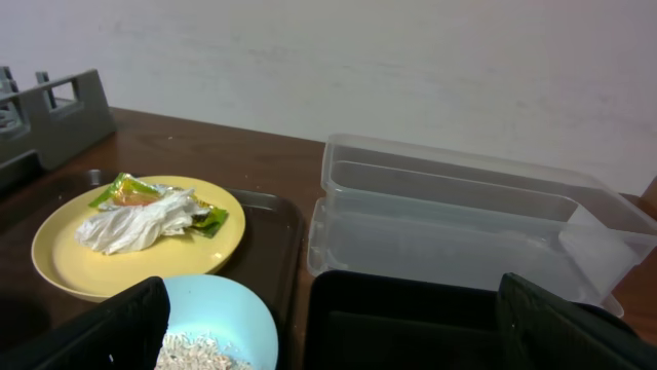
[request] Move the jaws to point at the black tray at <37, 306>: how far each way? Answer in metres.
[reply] Left by 0.226 metres and down by 0.124 metres
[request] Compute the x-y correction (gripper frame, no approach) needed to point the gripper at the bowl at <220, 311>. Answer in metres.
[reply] Left by 0.081 metres and down by 0.123 metres
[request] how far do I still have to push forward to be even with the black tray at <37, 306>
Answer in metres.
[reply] 0.122 metres
